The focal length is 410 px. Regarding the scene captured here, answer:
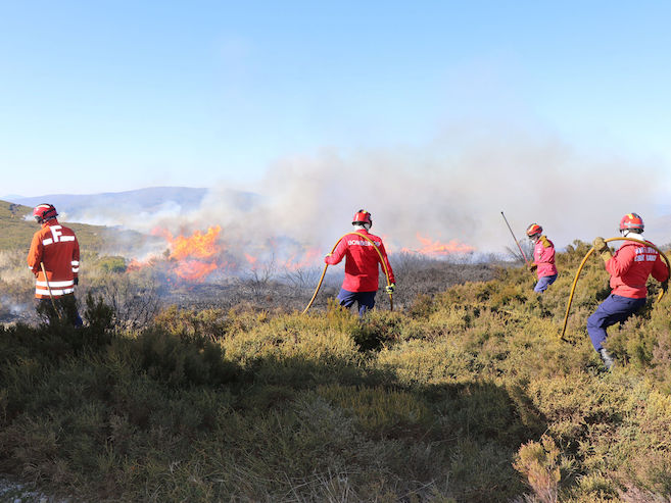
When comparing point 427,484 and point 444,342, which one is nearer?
point 427,484

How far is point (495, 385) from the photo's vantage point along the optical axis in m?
4.47

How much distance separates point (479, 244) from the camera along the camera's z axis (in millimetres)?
36672

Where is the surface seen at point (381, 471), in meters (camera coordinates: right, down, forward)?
(0.31, 1.50, 2.82)

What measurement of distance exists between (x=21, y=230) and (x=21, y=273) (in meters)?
27.0

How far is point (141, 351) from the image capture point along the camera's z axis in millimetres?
4073

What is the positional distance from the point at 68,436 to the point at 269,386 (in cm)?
168

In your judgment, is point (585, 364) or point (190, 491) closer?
point (190, 491)

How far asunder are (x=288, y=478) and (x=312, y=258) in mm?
22681

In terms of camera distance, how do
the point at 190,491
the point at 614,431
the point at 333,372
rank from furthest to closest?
the point at 333,372
the point at 614,431
the point at 190,491

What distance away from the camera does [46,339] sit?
14.1ft

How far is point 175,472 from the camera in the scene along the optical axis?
9.07 ft

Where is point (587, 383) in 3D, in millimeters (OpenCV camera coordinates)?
(2418, 1264, 3967)

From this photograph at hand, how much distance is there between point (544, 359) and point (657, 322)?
4.70 feet

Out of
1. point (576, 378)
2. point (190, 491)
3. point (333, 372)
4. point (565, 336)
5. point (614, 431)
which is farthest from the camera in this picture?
point (565, 336)

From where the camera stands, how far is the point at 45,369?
3804 millimetres

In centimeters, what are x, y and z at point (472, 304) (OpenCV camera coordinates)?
(268, 104, 812)

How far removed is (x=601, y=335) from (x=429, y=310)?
124 inches

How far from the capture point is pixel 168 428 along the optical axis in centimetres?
318

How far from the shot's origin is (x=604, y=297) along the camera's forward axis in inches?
291

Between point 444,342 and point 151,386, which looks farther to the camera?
point 444,342

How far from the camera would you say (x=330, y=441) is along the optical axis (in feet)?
9.92

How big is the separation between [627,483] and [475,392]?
1635 millimetres
